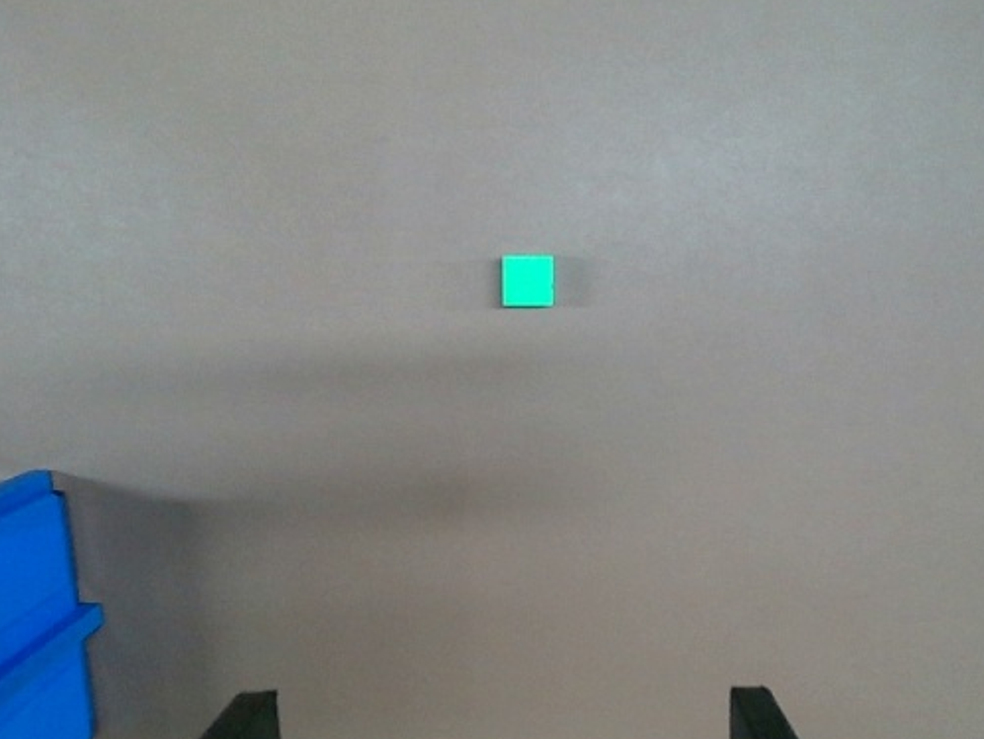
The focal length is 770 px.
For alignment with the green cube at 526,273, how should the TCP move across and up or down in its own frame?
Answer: left by 0.7 cm and up by 12.2 cm
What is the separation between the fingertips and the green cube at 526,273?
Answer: approximately 41.9 cm
